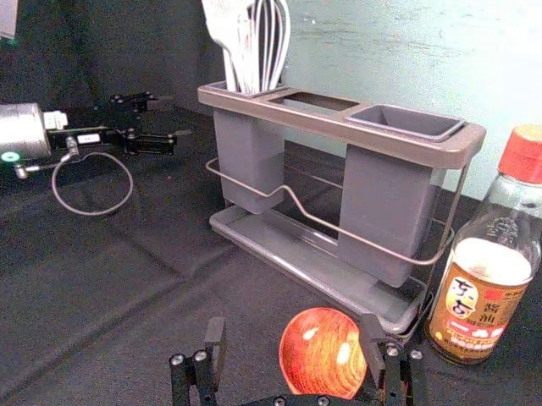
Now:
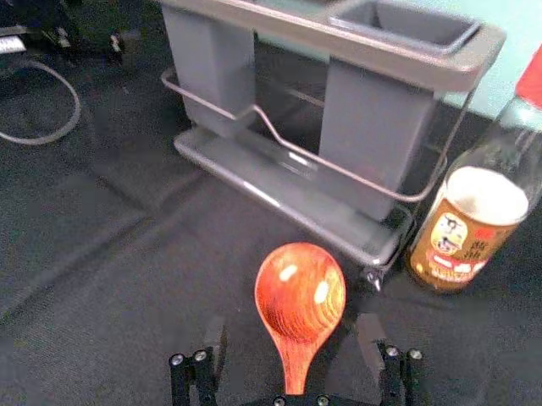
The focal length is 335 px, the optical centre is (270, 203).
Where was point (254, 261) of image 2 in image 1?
[278, 326]
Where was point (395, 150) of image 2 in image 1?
[405, 219]
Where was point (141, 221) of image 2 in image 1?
[176, 285]
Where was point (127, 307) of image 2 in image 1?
[156, 363]
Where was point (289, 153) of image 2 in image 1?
[313, 232]
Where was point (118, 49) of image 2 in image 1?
[171, 142]
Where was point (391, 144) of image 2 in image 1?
[401, 214]
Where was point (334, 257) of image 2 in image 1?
[356, 326]
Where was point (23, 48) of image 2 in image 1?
[99, 141]
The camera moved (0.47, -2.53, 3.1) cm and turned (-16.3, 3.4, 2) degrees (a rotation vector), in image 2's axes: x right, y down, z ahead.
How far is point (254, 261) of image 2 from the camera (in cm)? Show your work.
Same point in image 1: (278, 326)
Lens distortion: small
Without the rotation = (278, 326) rotated by (16.3, -3.4, -2) degrees = (261, 226)
Disparity in y = 226 - 261 = -35 px
Pixels from centre = 226 - 203 = 23 px
Depth = (focal length * move down - pixels from centre * move ahead) / disparity = (335 * (-2.53) - 23 * 3.1) / (-35) = (-847.55 - 71.3) / (-35) = -918.85 / (-35) = 26.3 cm
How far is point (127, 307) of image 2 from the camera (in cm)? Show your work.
Same point in image 1: (156, 363)
Lens distortion: small
Without the rotation = (156, 363) rotated by (16.3, -3.4, -2) degrees = (148, 263)
Disparity in y = 263 - 307 = -44 px
Pixels from centre = 263 - 203 = 60 px
Depth = (focal length * move down - pixels from centre * move ahead) / disparity = (335 * (-2.53) - 60 * 3.1) / (-44) = (-847.55 - 186) / (-44) = -1033.55 / (-44) = 23.5 cm
